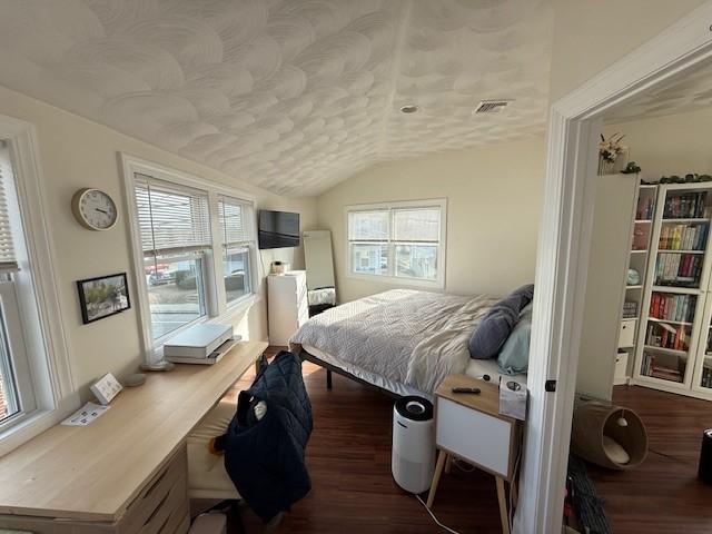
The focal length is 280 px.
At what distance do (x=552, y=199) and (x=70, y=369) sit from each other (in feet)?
7.54

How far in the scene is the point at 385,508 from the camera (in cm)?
160

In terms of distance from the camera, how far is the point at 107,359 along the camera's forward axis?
1.56m

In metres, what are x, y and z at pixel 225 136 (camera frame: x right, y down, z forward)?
(-0.95, -0.95, 2.05)

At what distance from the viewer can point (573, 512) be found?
1.52 m

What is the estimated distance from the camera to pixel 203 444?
143 centimetres

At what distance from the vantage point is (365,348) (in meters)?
2.25

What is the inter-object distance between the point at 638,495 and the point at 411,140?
3.33 meters

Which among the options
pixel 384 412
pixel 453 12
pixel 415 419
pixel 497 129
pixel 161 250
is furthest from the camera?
pixel 497 129

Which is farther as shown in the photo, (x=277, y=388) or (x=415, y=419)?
(x=415, y=419)

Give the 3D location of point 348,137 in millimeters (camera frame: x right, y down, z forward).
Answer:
(-72, -1292, 2816)

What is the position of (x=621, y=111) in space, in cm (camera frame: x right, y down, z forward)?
(231, -135, 246)

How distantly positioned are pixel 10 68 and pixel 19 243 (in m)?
0.66

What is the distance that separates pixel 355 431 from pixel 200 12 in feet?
8.51

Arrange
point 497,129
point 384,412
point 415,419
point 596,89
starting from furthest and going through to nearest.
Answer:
point 497,129, point 384,412, point 415,419, point 596,89

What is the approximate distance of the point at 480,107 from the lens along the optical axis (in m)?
2.37

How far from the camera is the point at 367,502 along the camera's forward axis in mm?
1637

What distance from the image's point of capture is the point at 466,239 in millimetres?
3693

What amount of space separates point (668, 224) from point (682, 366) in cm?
133

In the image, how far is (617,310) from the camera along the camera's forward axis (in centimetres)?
191

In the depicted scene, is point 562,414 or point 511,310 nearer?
point 562,414

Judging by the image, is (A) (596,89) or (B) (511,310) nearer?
(A) (596,89)

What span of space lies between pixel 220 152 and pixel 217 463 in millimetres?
2120
